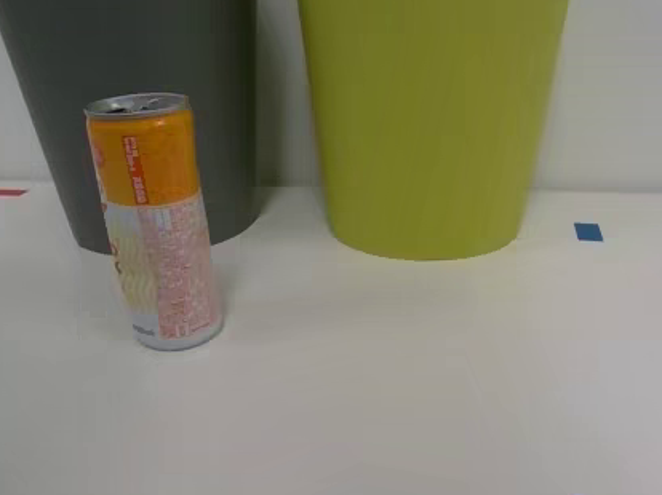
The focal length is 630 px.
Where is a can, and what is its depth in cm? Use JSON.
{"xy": [144, 160], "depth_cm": 30.4}
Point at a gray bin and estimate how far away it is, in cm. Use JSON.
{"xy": [74, 5], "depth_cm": 38.5}
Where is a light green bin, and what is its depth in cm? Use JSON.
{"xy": [432, 43], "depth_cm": 37.9}
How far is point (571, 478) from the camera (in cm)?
26.6
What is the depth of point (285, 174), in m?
0.634
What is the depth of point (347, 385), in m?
0.331
